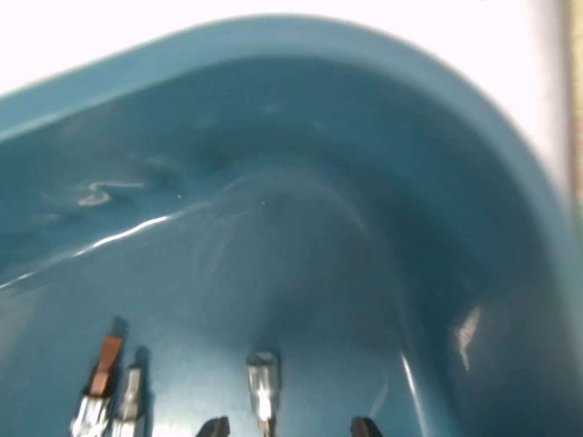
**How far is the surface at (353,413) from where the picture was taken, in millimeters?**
115 millimeters

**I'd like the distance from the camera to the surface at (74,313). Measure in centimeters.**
10.9 centimeters

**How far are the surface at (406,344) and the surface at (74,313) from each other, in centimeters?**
11.2 centimeters

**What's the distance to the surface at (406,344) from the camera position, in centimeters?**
11.5 centimeters

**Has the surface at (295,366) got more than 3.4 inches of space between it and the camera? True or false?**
True

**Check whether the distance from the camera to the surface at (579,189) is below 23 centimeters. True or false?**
True

